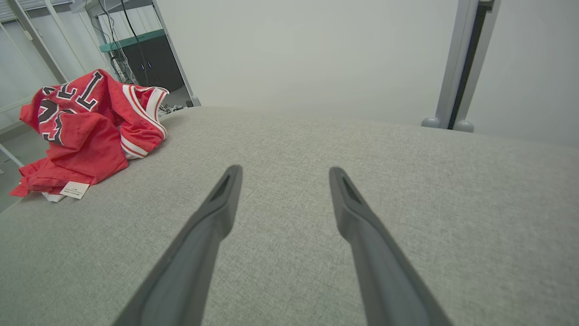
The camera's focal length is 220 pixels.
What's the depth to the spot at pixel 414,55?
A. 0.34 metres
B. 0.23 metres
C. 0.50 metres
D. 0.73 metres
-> C
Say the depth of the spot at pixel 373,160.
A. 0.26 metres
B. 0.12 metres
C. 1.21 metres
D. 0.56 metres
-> A
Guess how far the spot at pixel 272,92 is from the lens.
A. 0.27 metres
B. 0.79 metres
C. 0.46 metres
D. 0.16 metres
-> B
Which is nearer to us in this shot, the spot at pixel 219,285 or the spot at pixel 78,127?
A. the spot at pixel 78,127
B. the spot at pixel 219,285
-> B
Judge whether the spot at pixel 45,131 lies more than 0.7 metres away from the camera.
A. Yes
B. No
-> B
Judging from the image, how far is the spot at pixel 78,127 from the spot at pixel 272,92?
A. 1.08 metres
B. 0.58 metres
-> B
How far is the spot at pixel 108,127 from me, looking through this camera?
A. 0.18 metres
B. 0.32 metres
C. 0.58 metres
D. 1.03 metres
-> B
